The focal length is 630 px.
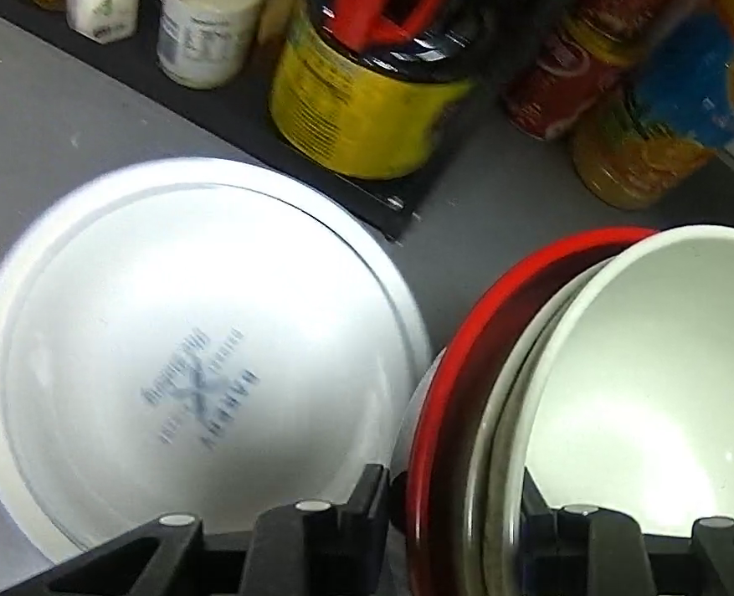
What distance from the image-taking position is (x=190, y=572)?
86 millimetres

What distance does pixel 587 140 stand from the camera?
400 millimetres

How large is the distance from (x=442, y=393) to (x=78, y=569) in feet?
0.300

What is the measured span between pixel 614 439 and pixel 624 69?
0.879ft

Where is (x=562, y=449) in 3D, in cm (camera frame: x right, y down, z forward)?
(6.3, 4.9, 19.1)

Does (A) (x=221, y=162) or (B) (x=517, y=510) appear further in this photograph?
(A) (x=221, y=162)

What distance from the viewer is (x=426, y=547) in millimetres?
128

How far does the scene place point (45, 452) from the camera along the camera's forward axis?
23.8cm

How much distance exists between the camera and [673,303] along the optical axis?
17.8 centimetres

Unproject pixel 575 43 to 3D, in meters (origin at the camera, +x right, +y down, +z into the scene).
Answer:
(0.125, -0.161, 0.352)

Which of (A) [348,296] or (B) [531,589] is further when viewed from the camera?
(A) [348,296]

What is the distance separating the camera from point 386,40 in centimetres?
25.9

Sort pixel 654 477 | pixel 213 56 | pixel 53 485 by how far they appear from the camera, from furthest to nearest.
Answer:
pixel 213 56 > pixel 53 485 > pixel 654 477

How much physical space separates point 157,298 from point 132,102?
130 mm

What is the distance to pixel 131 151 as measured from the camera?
1.069ft

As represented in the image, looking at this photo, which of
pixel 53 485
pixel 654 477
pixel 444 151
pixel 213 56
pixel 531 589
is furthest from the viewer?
pixel 213 56

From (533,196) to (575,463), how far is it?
0.798 feet

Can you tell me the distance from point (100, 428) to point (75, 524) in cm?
4.9

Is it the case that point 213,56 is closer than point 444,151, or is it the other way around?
point 444,151

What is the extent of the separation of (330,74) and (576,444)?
0.193 m

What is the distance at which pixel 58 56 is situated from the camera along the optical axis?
1.101 feet

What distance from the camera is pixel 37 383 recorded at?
0.814ft

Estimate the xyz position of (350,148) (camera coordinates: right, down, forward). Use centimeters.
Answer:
(-0.9, -7.5, 30.9)
